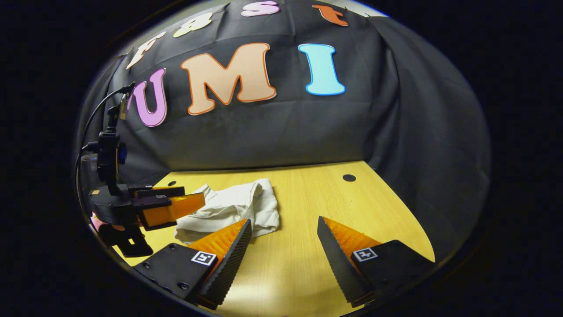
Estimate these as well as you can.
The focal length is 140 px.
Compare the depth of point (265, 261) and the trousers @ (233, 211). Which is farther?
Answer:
the trousers @ (233, 211)
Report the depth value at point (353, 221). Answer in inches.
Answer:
12.6 in
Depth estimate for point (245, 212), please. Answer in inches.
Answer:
12.9 in
